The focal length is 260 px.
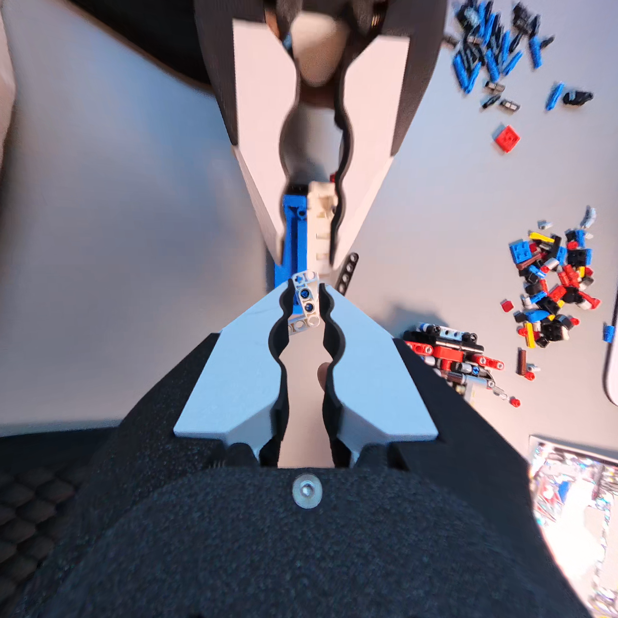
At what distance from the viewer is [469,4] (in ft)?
0.707

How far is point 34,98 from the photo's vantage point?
17.1cm

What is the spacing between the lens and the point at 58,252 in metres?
0.176

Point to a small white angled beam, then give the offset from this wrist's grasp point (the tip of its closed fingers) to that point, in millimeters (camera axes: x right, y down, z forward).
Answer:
(306, 299), offset (-2, 9, -8)

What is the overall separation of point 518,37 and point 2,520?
51.9 cm

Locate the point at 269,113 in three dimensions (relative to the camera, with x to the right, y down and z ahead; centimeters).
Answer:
(-1.7, -8.5, 11.2)

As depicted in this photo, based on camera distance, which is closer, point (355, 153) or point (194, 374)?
point (194, 374)

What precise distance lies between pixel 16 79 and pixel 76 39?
4.7cm

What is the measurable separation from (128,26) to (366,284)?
0.781 ft

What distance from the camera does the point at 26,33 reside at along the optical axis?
0.169 meters

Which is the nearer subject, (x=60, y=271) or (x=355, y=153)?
(x=355, y=153)

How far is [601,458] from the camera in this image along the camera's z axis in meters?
0.243

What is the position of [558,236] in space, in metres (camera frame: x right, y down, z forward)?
(0.229, -0.067, 0.238)

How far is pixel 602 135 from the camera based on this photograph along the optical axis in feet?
0.806

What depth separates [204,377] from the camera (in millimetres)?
78

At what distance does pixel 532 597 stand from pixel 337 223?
0.438ft

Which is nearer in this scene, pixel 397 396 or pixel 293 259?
pixel 397 396

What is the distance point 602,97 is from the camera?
0.801 feet
